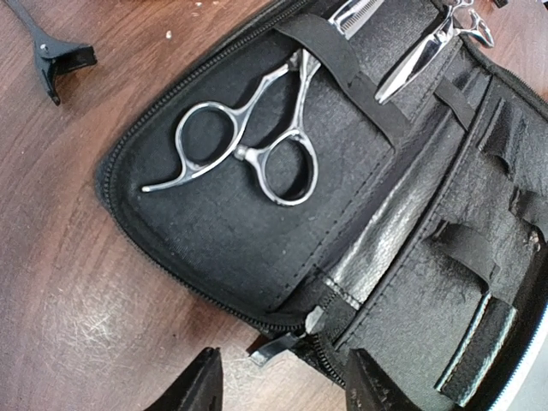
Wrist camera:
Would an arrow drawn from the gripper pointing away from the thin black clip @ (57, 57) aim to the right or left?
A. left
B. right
B

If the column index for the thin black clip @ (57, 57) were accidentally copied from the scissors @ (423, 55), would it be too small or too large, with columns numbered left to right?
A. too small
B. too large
B

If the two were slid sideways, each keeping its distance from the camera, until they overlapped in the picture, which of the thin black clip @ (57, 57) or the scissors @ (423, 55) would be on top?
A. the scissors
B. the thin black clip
B

